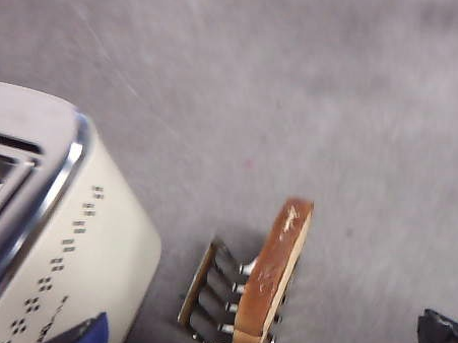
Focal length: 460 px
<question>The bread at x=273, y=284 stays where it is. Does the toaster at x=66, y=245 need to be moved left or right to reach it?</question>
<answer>right</answer>
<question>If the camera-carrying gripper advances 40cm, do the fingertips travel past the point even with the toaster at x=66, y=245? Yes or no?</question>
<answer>yes</answer>
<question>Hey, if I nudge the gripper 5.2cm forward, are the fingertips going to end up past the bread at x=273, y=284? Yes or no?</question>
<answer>no</answer>
